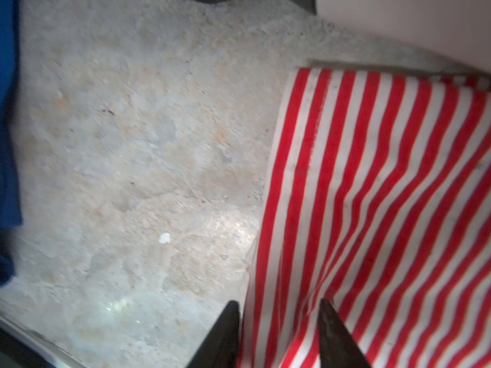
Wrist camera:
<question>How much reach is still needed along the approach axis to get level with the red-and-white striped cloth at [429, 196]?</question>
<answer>About 2.6cm.</answer>
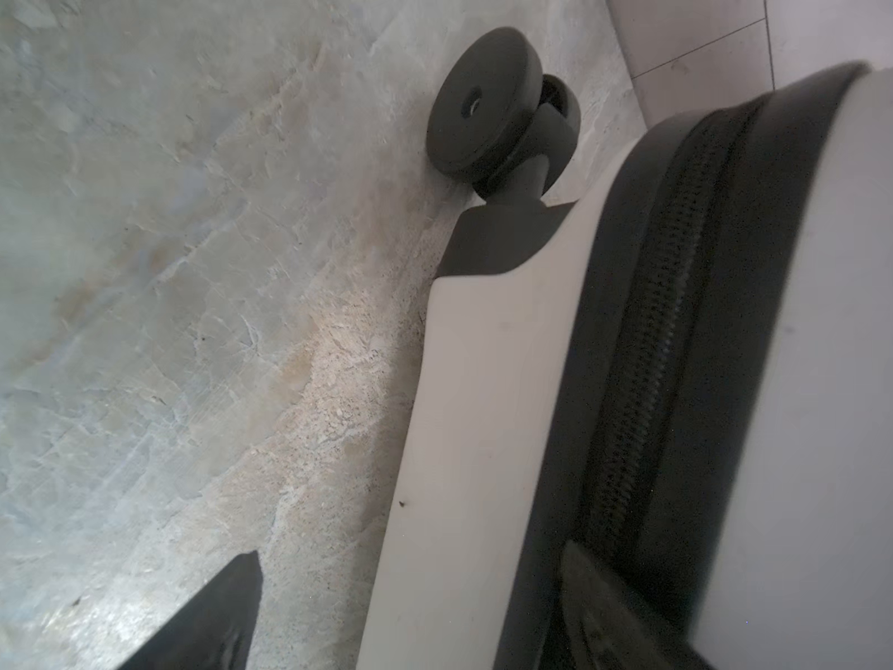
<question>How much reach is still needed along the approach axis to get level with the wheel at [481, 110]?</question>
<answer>About 12.9cm.</answer>
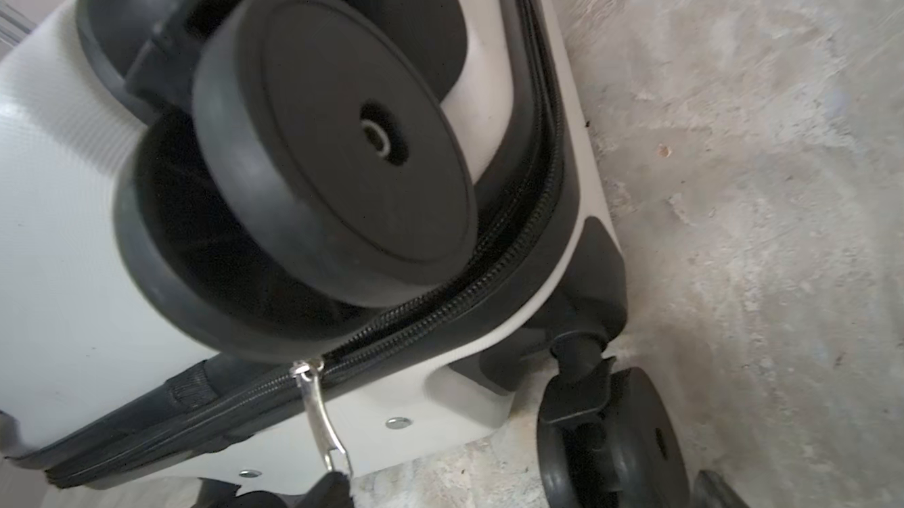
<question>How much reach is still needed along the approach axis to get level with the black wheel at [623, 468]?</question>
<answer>About 4.6cm.</answer>
